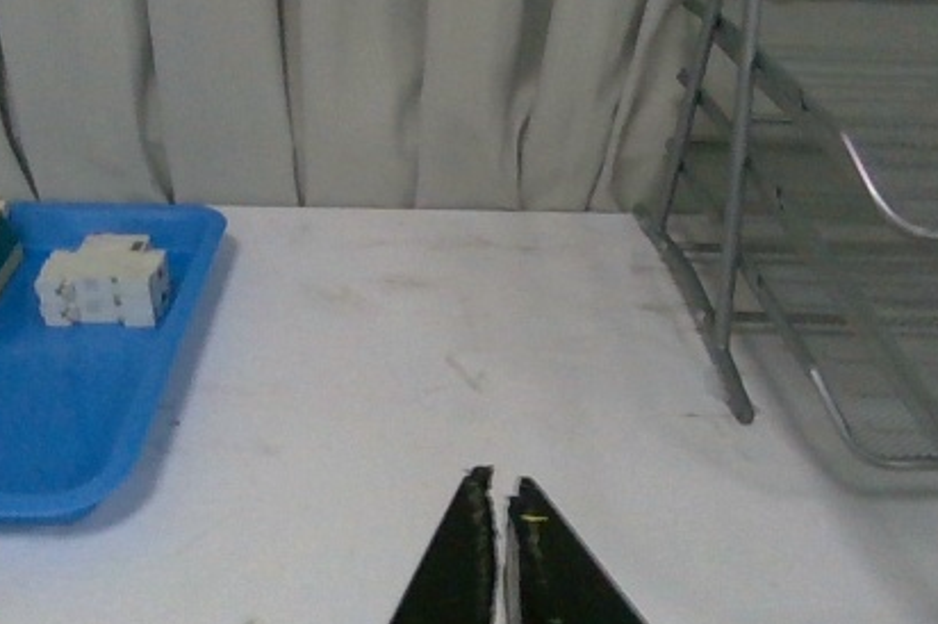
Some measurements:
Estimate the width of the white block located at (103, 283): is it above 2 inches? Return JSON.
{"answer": true}
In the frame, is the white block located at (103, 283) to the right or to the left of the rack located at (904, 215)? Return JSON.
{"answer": "left"}
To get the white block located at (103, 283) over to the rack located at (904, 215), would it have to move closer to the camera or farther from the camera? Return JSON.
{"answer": "closer"}
